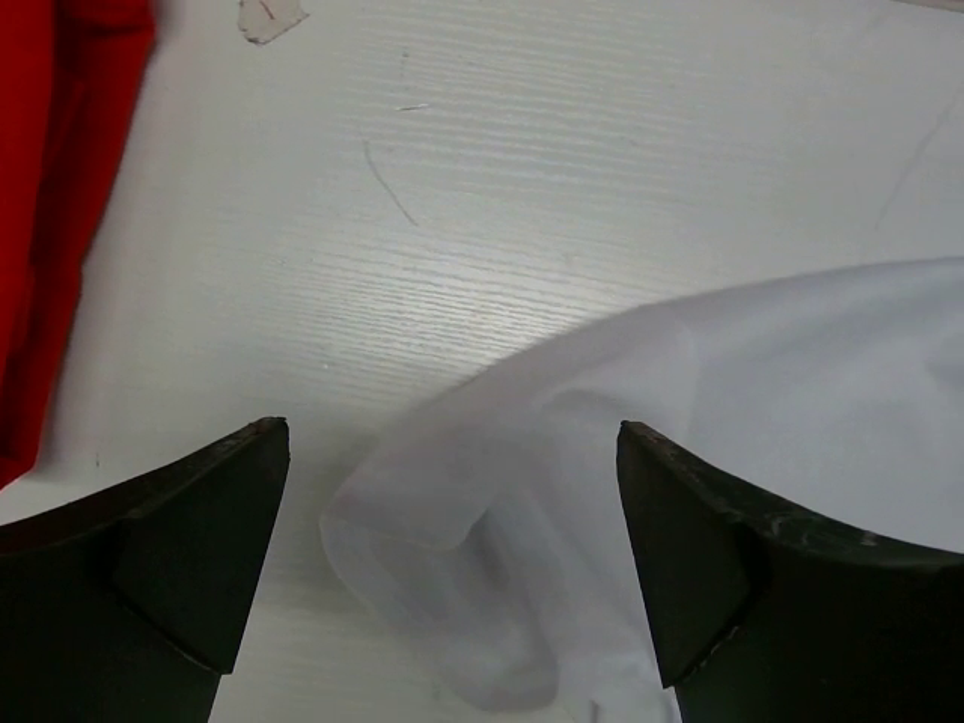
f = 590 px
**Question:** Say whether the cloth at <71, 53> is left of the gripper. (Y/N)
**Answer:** Y

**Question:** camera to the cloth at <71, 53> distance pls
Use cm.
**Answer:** about 20.2 cm

